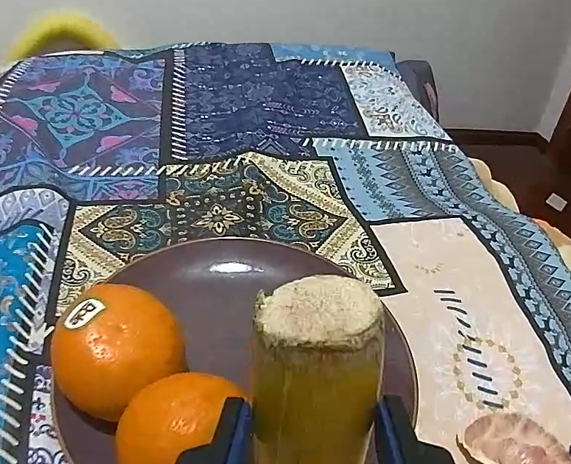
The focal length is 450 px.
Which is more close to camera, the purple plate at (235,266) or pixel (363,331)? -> pixel (363,331)
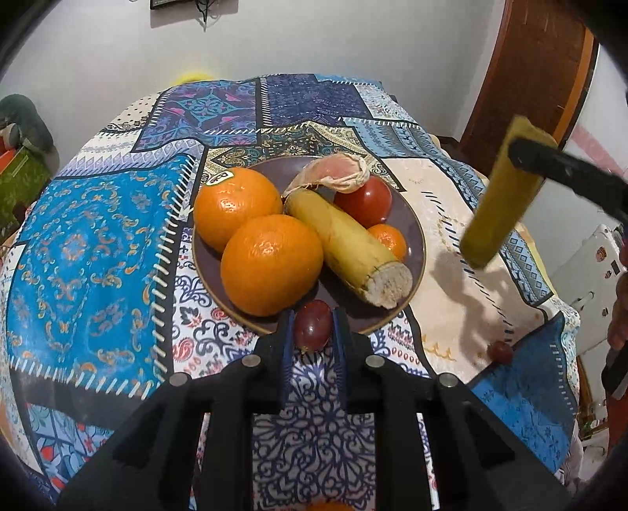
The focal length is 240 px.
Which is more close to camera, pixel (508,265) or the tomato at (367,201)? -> tomato at (367,201)
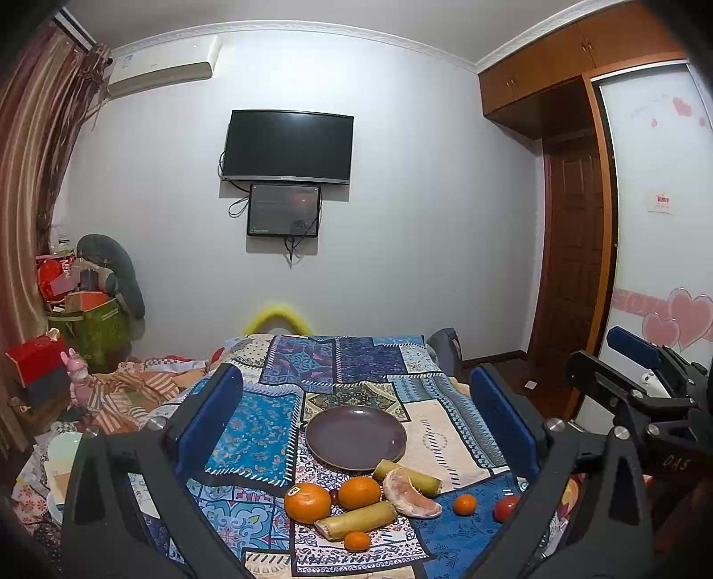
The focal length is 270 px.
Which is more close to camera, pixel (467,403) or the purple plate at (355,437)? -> purple plate at (355,437)
